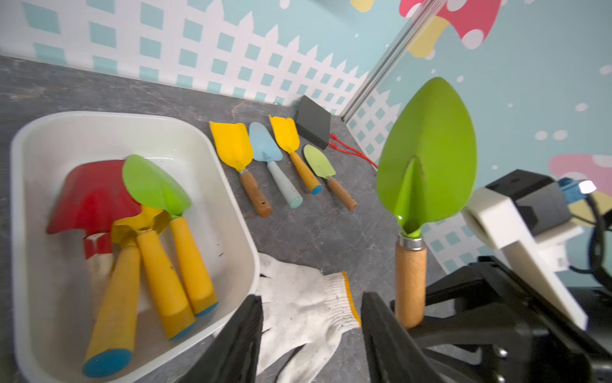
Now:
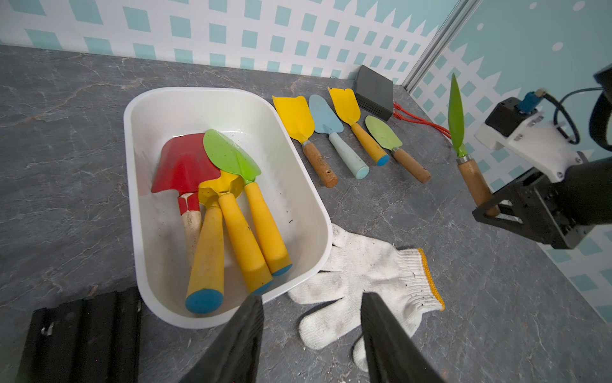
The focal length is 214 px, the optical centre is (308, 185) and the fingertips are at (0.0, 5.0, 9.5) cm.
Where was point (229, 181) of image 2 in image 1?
[151, 216]
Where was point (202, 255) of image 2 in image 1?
[110, 309]
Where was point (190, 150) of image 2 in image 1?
[104, 182]
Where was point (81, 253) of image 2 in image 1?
out of view
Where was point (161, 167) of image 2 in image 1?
[62, 202]
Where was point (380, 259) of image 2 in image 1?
[308, 286]
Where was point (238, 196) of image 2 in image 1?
[162, 233]
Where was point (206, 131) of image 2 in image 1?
[127, 158]
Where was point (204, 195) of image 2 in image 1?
[119, 231]
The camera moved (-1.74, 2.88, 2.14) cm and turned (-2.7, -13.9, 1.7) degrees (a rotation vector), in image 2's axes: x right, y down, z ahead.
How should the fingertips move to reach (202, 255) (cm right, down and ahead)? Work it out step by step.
Match in image 1: (110, 309)
Lens distortion: small, but non-square pixels can throw off triangulation
Depth ≈ 17.8 cm
Right of the camera ≈ -8.9 cm
Down from the camera ≈ 5.5 cm
From the fingertips = (right, down, depth) - fingertips = (-8.9, 5.5, 17.8) - (0.0, 5.0, 9.5) = (-8.9, 0.5, 8.3) cm
Is that point where the fingertips would close? no
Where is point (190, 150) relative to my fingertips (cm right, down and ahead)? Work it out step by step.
Match in image 1: (104, 182)
Lens distortion: small, but non-square pixels can throw off triangulation
Depth ≈ 25.2 cm
Right of the camera ≈ -14.0 cm
Down from the camera ≈ -3.8 cm
From the fingertips = (right, down, depth) - fingertips = (-14.0, -3.8, 25.2) - (0.0, 5.0, 9.5) = (-14.0, -8.8, 15.7) cm
Is that point where the fingertips would close? no
